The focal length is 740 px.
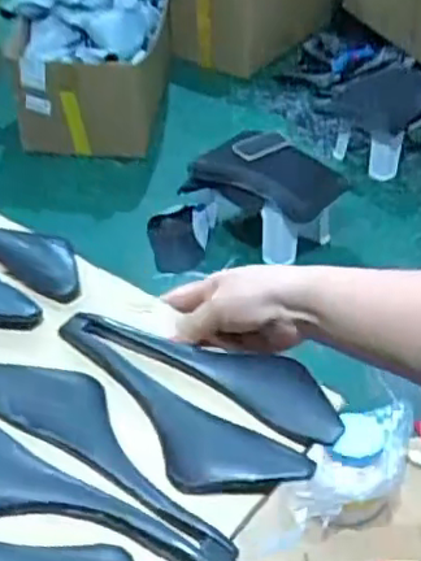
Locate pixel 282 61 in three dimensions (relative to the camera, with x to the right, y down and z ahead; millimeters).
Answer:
(274, -820, 2829)

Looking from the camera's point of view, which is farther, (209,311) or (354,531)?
(354,531)

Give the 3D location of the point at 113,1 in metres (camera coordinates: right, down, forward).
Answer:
(-0.309, -0.897, 2.490)

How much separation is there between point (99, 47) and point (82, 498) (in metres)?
2.01

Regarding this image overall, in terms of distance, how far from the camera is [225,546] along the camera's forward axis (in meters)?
0.43

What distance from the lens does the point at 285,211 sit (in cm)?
208.5

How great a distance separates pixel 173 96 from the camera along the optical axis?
280.9 cm

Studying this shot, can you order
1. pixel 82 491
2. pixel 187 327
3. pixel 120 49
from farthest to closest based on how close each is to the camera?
pixel 120 49, pixel 187 327, pixel 82 491

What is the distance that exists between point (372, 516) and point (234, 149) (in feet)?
4.01

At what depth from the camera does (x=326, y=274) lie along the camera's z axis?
51.3cm

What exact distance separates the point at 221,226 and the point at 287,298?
66.17 inches

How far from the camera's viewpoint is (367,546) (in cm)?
110.5

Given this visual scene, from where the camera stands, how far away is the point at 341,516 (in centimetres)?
110.5

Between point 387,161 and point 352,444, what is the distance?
1468 millimetres

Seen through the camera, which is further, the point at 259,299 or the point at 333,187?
the point at 333,187

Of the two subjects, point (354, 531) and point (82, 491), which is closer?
point (82, 491)

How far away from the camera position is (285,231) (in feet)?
6.77

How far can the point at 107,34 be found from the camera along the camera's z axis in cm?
234.1

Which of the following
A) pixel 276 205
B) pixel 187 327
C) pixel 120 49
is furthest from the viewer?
pixel 120 49

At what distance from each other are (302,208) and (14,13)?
1126mm

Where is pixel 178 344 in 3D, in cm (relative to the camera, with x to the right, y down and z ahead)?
(-2.4, 4.8, 55.2)

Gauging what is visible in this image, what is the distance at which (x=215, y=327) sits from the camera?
0.54 metres

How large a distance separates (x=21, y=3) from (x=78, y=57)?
11.76 inches
